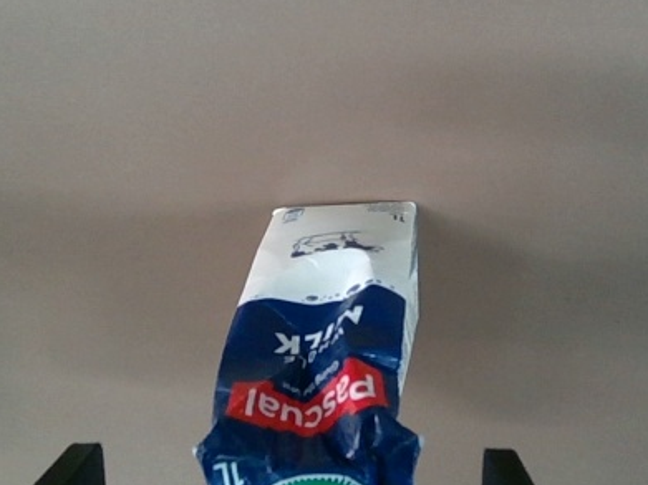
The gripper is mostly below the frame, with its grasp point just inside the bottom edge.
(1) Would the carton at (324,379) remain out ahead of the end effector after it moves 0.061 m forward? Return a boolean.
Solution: False
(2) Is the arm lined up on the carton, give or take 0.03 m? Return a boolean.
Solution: True
